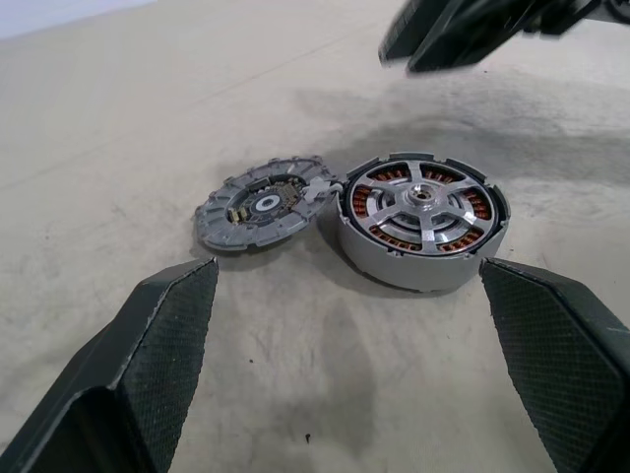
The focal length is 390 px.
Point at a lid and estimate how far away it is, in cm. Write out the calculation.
Pixel: (261, 204)
Endpoints: (197, 234), (332, 175)
Size in pixels = sqrt((332 - 197)**2 + (234 - 175)**2) = 147 px
Real size ~ 8.7 cm
Distance from the camera = focal length * real size / size in pixels = 390 * 8.7 / 147 = 23.1 cm
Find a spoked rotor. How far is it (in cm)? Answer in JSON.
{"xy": [422, 202], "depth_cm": 19.7}
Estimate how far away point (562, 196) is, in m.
0.249
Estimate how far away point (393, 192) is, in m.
0.207
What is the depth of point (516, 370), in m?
0.087
